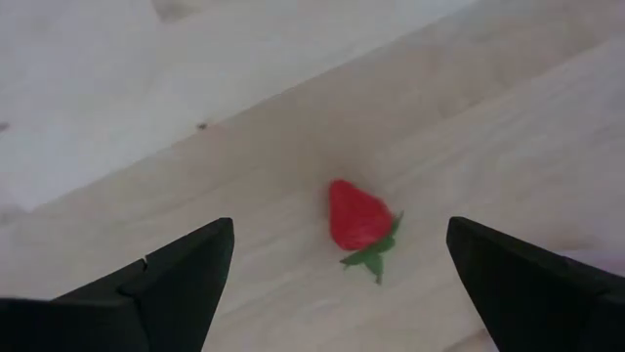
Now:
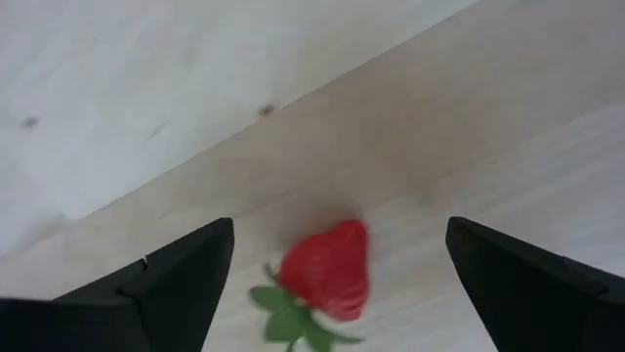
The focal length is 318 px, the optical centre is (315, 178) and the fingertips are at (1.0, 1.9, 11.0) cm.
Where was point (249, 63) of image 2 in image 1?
[191, 92]
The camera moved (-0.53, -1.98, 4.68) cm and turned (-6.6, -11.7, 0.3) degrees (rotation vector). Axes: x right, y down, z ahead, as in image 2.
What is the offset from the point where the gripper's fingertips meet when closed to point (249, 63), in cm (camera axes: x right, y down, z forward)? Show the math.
Same point in image 1: (191, 92)
Lens distortion: small
Corrected for the turn = (191, 92) rotated by (6.6, 11.7, -0.3) degrees = (258, 58)
Parallax in x = 258 - 249 = 9 px, too small to triangulate
Depth by eye ~ 10.3 cm
Right of the camera = (x - centre x) * depth / focal length = (249 - 315) * 10.3 / 318 = -2.1 cm
Down from the camera = (y - centre y) * depth / focal length = (63 - 178) * 10.3 / 318 = -3.7 cm
From the fingertips = (right, down, depth) - fingertips = (-2.1, -3.7, 10.3) - (1.0, 1.9, 11.0) = (-3.1, -5.6, -0.7) cm
If I closed now, would that point be between the fingertips? no
